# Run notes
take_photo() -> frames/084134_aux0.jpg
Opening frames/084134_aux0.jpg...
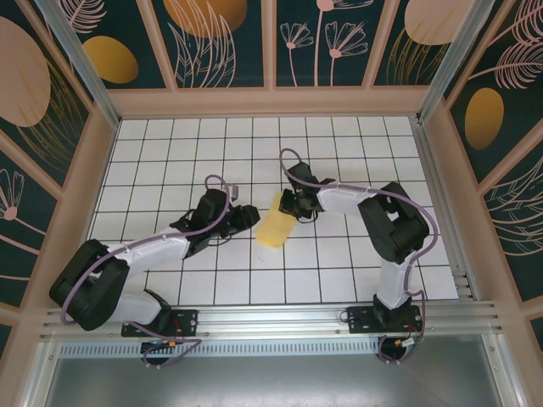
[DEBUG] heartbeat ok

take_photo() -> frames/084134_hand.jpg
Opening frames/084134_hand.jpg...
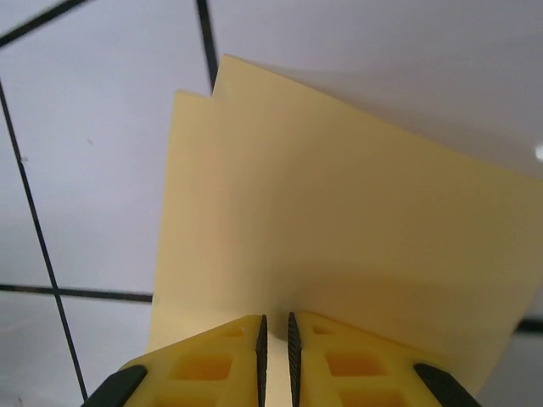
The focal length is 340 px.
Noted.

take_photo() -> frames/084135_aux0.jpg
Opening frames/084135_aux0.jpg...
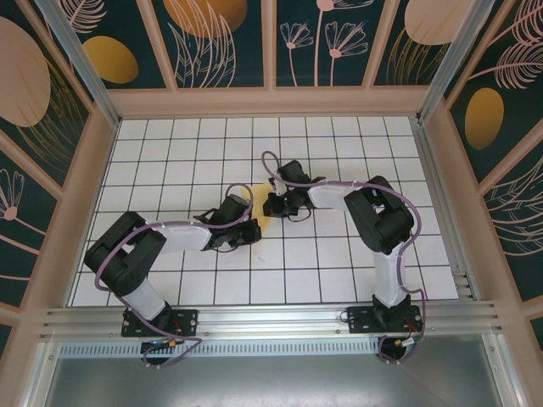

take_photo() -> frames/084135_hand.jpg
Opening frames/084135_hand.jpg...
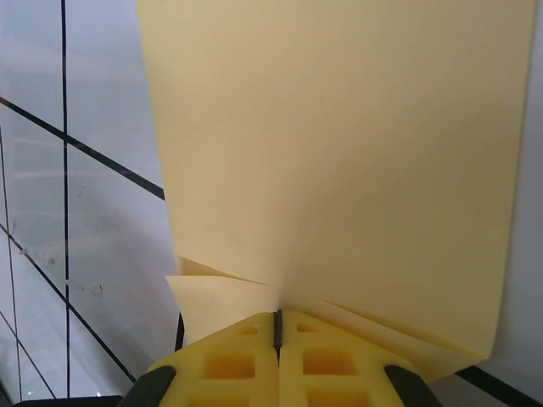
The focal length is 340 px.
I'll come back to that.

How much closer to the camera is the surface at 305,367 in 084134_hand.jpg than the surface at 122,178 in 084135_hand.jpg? 7.4 cm
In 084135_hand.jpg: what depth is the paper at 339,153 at 7.7 cm
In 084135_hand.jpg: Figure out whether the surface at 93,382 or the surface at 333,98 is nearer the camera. The surface at 333,98
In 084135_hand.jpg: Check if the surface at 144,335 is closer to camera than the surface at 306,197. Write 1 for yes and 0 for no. 0
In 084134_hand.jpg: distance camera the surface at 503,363 7.3 cm
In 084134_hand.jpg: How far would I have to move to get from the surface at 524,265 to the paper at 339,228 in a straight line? 3.8 cm
